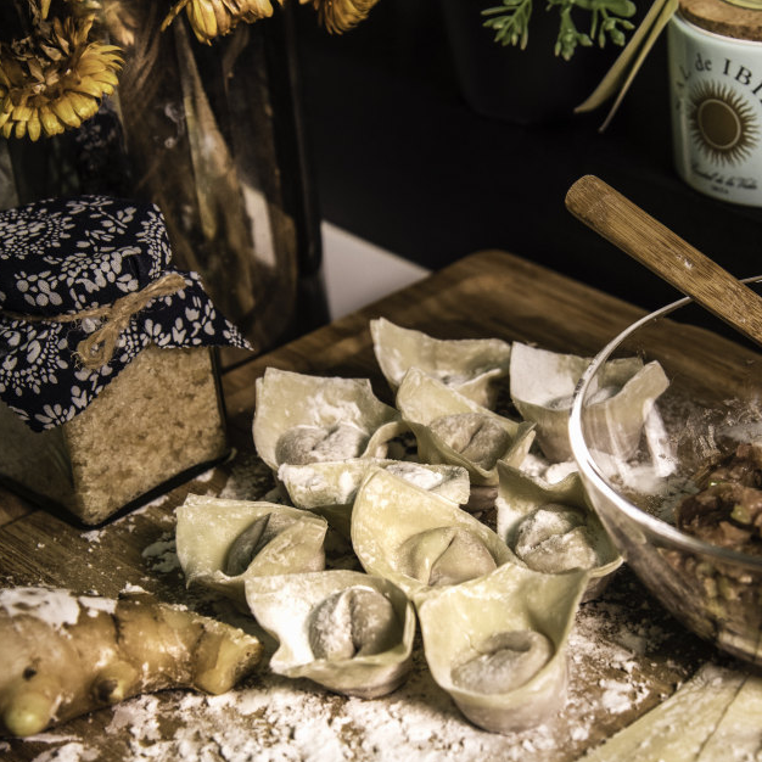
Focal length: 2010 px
what length is the uncooked dumpling at 351,474
Tell me briefly. Answer: In real life, the uncooked dumpling at 351,474 is about 6.2 centimetres long.
distance from camera to the black plant pot at 506,62? Tell me briefly. Answer: The camera is separated from the black plant pot at 506,62 by 80.9 centimetres.
